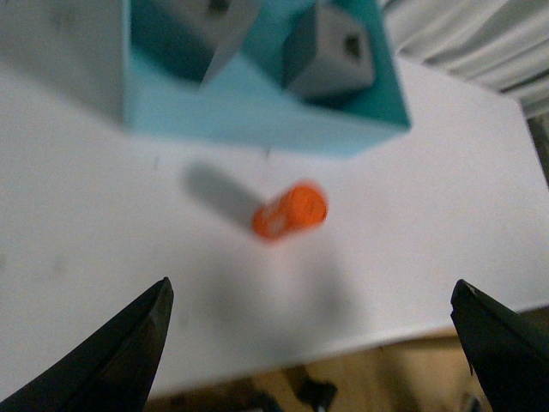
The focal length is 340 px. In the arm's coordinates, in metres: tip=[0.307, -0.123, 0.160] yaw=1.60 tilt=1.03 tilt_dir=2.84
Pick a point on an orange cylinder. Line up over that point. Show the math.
Orange cylinder: at (298, 210)
Where the gripper would land: (143, 334)
Offset right in the picture: about 0.097 m
Offset up in the picture: about 0.103 m
Picture right, in the arm's axes = (cos(yaw), sin(yaw)) = (cos(1.60), sin(1.60)) = (-0.029, 1.000)
Picture up, in the arm's axes = (-sin(yaw), cos(yaw)) = (-1.000, -0.029)
Move = offset right * picture right + offset up * picture up = 0.097 * (-0.029, 1.000) + 0.103 * (-1.000, -0.029) = (-0.106, 0.094) m
Target = tip + move = (0.307, -0.123) + (-0.106, 0.094) = (0.201, -0.029) m
Length of the move = sqrt((-0.106)^2 + 0.094^2) = 0.142 m
Lined up already (within 0.02 m)? 0.142 >= 0.02, so no
